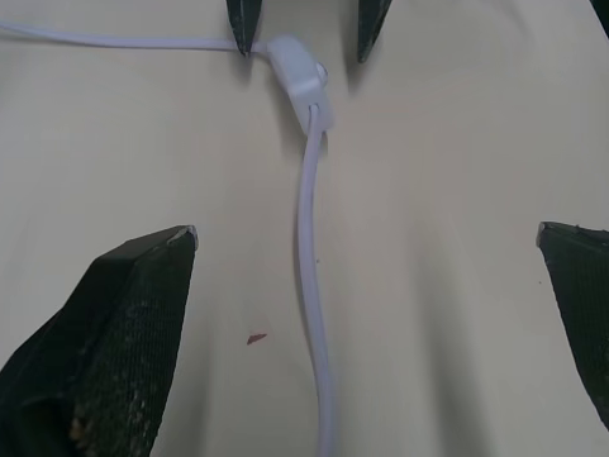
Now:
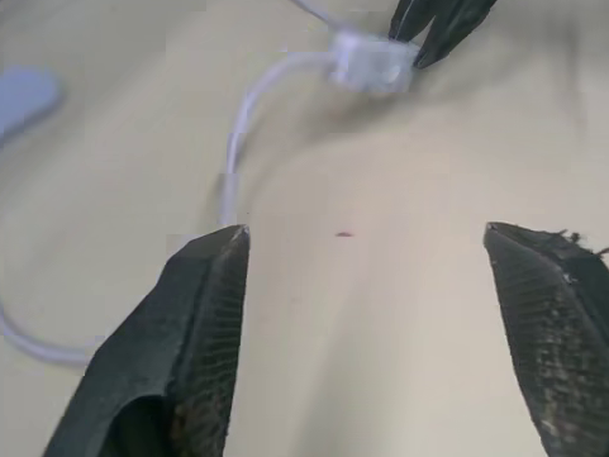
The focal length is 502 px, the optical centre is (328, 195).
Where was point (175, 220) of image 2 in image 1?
hidden
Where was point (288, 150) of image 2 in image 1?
hidden
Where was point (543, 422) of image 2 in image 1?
on the gripper
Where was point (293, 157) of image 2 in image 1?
hidden
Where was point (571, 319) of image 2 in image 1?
on the gripper
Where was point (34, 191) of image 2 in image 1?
out of view
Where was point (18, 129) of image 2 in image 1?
out of view
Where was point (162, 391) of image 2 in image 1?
on the gripper
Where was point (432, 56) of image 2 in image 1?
moved
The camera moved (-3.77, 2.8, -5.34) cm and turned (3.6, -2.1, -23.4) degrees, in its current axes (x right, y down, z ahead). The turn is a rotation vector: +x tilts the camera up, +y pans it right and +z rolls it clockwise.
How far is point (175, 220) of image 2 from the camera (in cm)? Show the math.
Match in image 1: hidden, so can't triangulate
Depth ≈ 21.5 cm
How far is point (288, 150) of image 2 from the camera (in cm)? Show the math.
Match in image 1: hidden, so can't triangulate
Depth ≈ 25.1 cm
